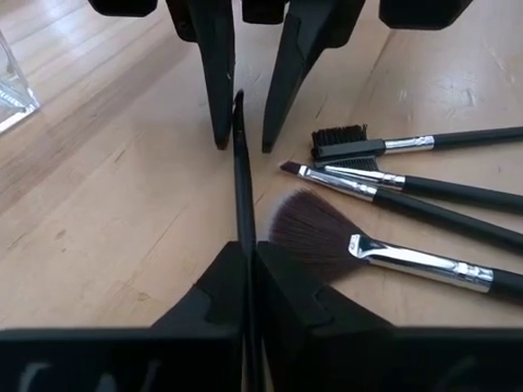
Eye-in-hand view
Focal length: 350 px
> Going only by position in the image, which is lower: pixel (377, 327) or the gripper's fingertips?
In the image, pixel (377, 327) appears lower than the gripper's fingertips.
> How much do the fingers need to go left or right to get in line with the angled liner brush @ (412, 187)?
6.4 cm to the right or so.
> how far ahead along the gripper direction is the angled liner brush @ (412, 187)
Looks like 3.1 cm.
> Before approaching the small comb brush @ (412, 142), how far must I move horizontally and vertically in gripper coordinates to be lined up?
The gripper should go 7.1 cm to the right and 2.7 cm up.
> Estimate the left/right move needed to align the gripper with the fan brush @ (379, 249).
It's 4.3 cm to the right.
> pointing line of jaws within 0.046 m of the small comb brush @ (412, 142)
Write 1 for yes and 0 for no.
0
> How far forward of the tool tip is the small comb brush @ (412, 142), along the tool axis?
Roughly 5.1 cm.
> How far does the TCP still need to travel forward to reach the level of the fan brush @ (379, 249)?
The fan brush @ (379, 249) is 0.6 cm ahead.
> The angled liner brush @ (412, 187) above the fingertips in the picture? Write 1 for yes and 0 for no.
1.
